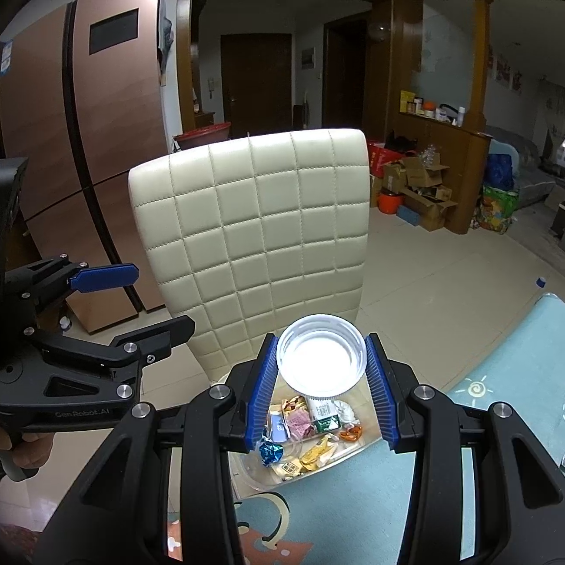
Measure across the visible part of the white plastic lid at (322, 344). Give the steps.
Actual size ≈ 3.9 cm
Edges: (322, 314), (322, 400)
Size in pixels = 400 − 314 = 86 px
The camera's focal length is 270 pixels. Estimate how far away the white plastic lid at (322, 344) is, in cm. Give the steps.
Depth = focal length × actual size / size in pixels = 270 × 3.9 / 86 = 12.2 cm
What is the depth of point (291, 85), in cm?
322.8
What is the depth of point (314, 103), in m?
3.034
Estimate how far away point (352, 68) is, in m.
2.554
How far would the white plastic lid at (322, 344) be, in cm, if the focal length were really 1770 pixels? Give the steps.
Depth = focal length × actual size / size in pixels = 1770 × 3.9 / 86 = 80.3 cm
